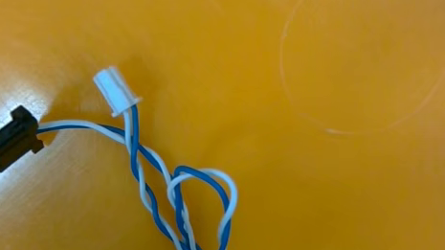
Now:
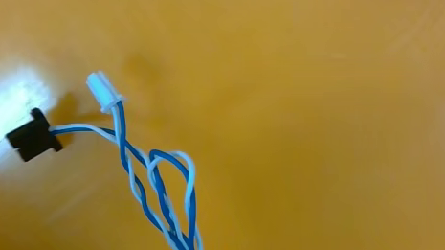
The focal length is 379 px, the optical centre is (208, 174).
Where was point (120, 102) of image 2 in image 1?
moved
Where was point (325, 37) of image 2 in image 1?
[318, 114]
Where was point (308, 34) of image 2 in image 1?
[297, 110]
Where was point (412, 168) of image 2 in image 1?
out of view
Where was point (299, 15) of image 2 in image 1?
[284, 90]
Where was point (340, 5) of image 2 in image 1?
[334, 77]
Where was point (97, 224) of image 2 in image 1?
out of view
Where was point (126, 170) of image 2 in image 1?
moved
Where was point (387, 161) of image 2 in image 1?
out of view
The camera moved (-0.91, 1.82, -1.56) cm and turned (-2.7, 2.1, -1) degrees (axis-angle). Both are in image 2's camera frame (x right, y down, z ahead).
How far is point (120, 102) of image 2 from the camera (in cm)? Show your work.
In image 1: it moved, so can't triangulate
Depth ≈ 9.8 cm
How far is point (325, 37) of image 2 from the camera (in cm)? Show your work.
In image 1: (318, 114)
Lens distortion: small
Corrected for the turn = (318, 114) rotated by (2.7, -2.1, 1) degrees = (305, 98)
Parallax in y = 98 - 37 = 61 px
Pixels from centre = 98 - 174 = -76 px
Depth = (focal length × move down - pixels from centre × move ahead) / parallax = (379 × 1.82 - (-76) × (-1.56)) / 61 = (689.78 - 118.56) / 61 = 571.22 / 61 = 9.4 cm
